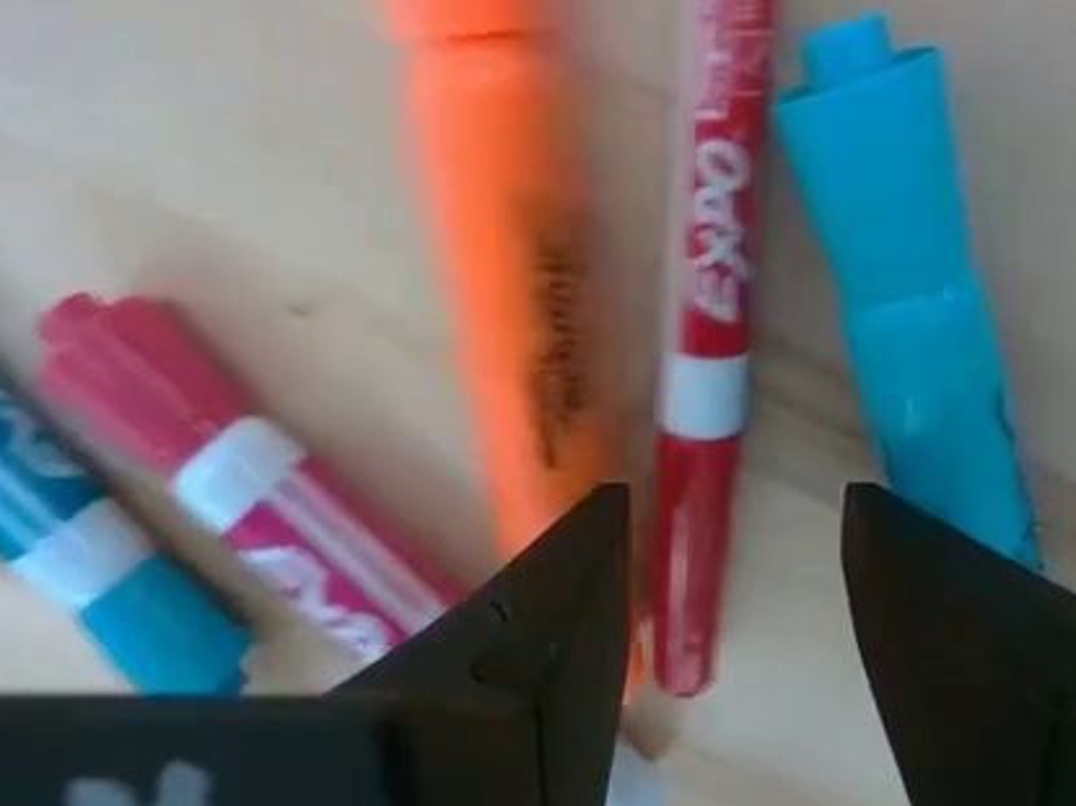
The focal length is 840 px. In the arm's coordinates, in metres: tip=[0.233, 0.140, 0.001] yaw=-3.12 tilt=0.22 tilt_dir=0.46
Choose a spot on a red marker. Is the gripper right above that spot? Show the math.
Red marker: at (696, 491)
Where the gripper would land: (738, 505)
Gap right in the picture ≈ -0.005 m
Gap up in the picture ≈ 0.002 m
Picture right, in the arm's axes = (cos(yaw), sin(yaw)) = (cos(-3.12), sin(-3.12)) = (-1.000, -0.022)
Picture up, in the arm's axes = (-sin(yaw), cos(yaw)) = (0.022, -1.000)
Move = gap right · picture right + gap up · picture up = -0.005 · (-1.000, -0.022) + 0.002 · (0.022, -1.000) = (0.005, -0.002) m
New position = tip + move = (0.233, 0.140) + (0.005, -0.002) = (0.238, 0.138) m
Distance to move = √(0.005² + (-0.002)²) = 0.005 m
Lined up (within 0.02 m)? 0.005 < 0.02, so yes
